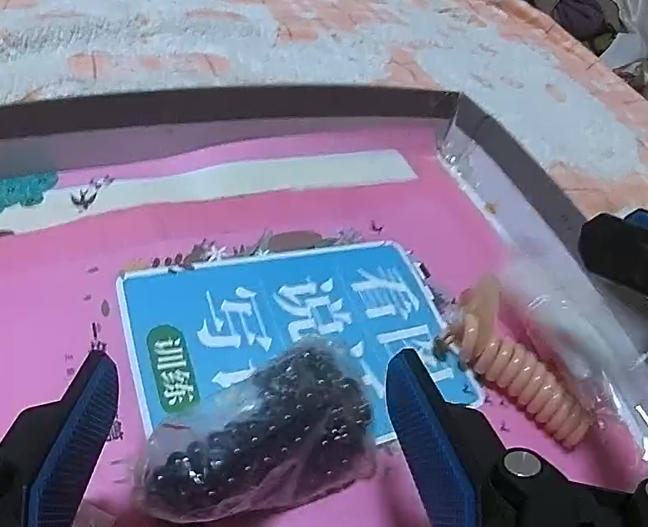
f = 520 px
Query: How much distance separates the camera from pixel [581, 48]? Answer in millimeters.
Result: 542 mm
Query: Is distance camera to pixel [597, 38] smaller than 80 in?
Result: yes
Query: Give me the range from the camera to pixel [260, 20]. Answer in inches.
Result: 15.1 in
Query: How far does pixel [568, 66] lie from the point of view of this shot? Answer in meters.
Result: 0.494 m
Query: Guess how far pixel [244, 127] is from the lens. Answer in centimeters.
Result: 24.1 cm
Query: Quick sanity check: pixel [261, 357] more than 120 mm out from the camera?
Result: yes
